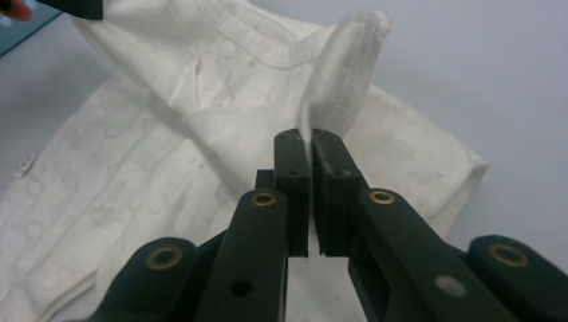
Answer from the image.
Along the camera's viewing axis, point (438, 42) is 20.4 cm out.
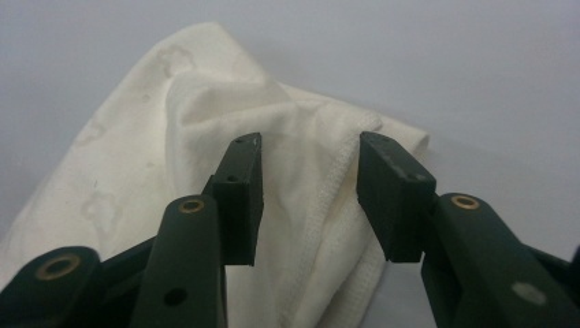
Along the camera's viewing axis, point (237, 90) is 13.3 cm out.
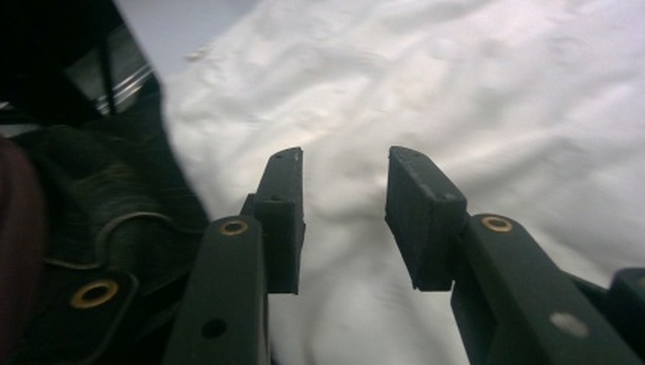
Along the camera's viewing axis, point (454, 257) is 7.4 cm out.
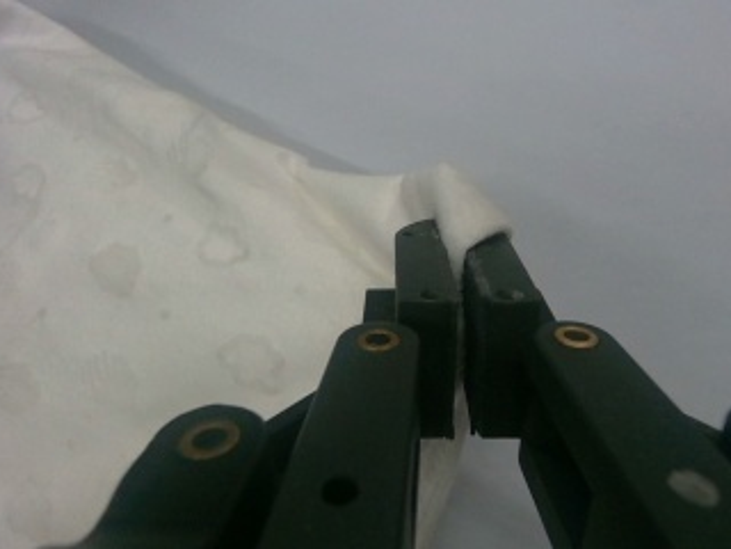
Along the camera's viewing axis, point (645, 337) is 13.0 cm out.
